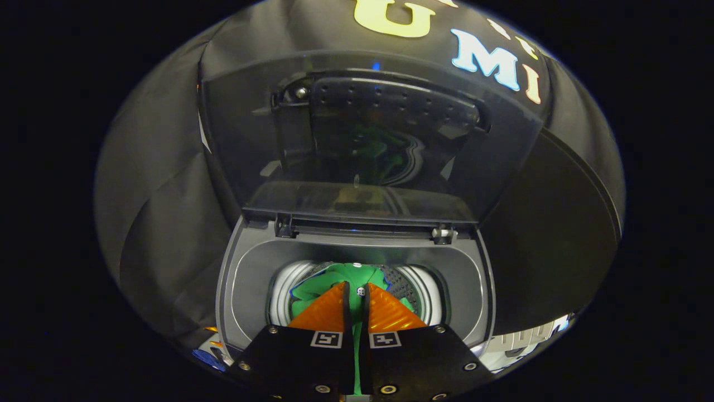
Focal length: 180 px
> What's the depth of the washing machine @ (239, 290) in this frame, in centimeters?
Estimated at 16.1 cm.
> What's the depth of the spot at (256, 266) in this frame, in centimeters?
Estimated at 20.1 cm.
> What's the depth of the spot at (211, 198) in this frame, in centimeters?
Estimated at 44.0 cm.
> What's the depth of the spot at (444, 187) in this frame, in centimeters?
Estimated at 19.6 cm.
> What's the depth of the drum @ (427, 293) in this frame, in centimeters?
Estimated at 24.1 cm.
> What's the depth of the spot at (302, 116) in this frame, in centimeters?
Estimated at 13.3 cm.
